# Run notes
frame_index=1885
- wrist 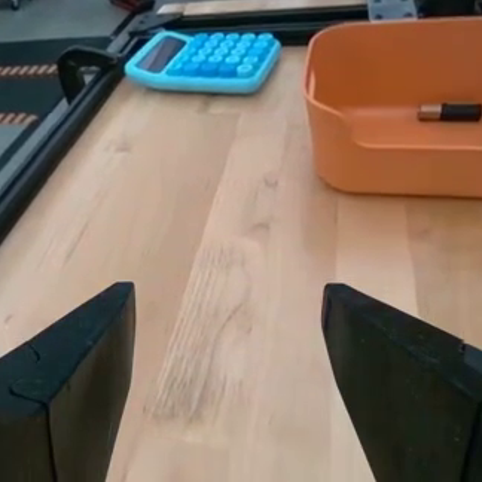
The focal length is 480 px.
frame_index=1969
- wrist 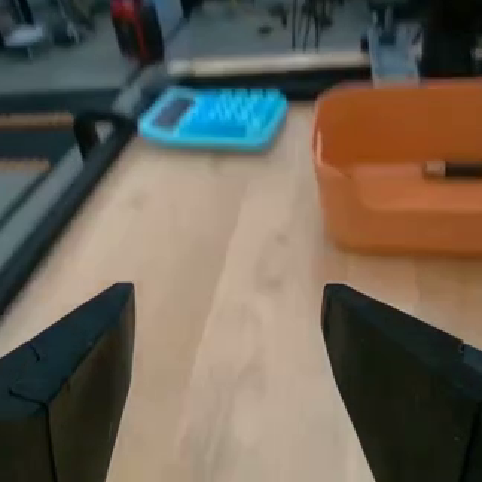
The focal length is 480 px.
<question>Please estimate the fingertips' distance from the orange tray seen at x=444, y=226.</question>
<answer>Estimated at 27.0 centimetres.</answer>
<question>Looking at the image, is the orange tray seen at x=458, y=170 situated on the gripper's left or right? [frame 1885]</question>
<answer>I'd say right.</answer>
